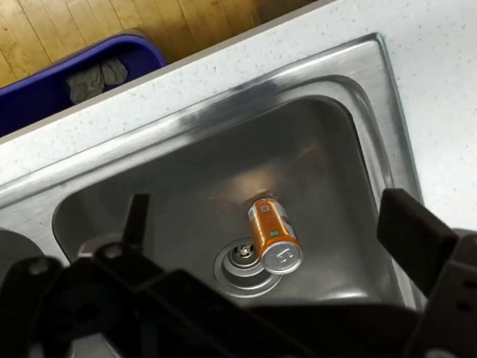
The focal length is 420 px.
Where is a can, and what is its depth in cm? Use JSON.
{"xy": [272, 225], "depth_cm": 56.7}
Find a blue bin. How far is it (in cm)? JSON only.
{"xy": [15, 107], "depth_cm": 93.1}
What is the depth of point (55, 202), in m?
0.471
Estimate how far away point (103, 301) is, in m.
0.109
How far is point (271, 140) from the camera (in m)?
0.589
